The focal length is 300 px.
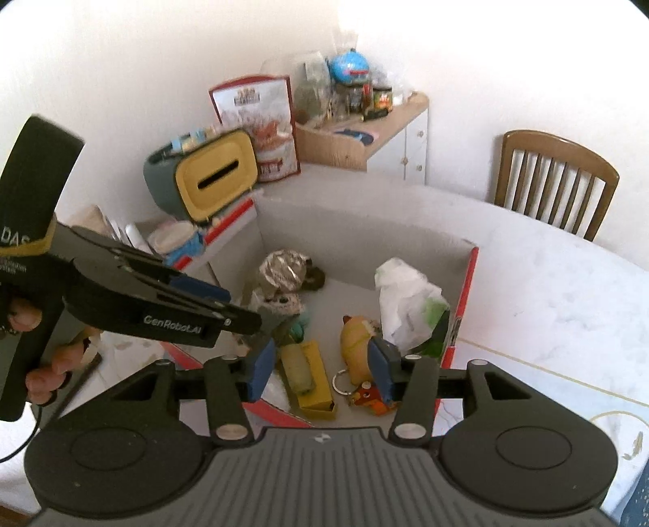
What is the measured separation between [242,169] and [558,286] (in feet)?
1.921

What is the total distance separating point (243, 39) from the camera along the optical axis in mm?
598

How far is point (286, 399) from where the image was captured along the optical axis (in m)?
0.269

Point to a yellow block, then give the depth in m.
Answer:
(312, 383), 0.260 m

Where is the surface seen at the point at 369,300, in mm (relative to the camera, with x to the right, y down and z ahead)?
(54, 35, 370)

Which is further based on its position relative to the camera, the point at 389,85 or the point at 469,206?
the point at 389,85

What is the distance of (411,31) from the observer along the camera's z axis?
79.9 centimetres

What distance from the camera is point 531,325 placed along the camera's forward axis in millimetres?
313

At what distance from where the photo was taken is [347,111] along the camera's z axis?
2.854ft

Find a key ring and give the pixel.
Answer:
[340,383]

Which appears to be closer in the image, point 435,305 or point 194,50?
point 435,305

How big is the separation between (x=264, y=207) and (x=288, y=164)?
0.930 ft

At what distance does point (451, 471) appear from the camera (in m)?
0.043

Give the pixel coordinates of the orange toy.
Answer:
(371, 395)

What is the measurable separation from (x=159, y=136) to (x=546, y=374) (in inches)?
30.54

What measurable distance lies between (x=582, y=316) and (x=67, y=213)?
2.864ft

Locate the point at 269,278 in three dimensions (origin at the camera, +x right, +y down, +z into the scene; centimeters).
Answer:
(-6.0, 0.6, 32.3)

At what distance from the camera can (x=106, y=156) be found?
0.447m

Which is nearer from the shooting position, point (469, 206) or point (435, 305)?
point (435, 305)

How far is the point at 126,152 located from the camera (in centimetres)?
48.3
